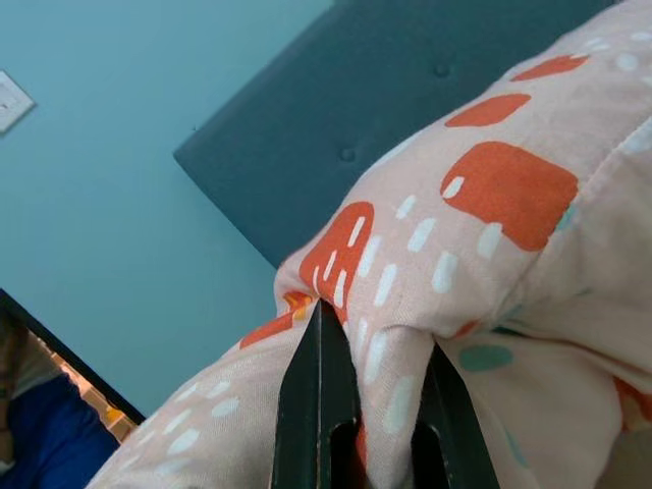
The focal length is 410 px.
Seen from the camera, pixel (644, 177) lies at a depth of 75mm.
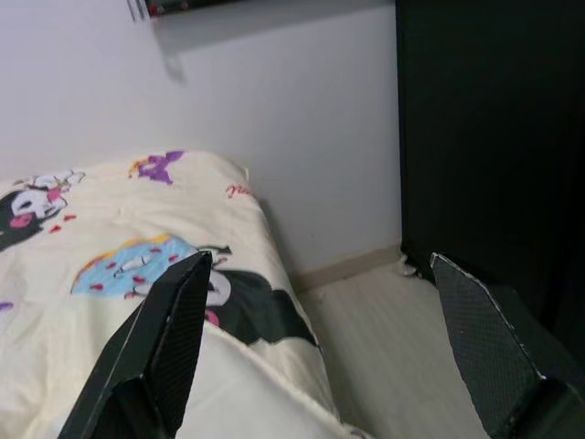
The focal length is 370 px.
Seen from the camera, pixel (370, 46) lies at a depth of 886mm.
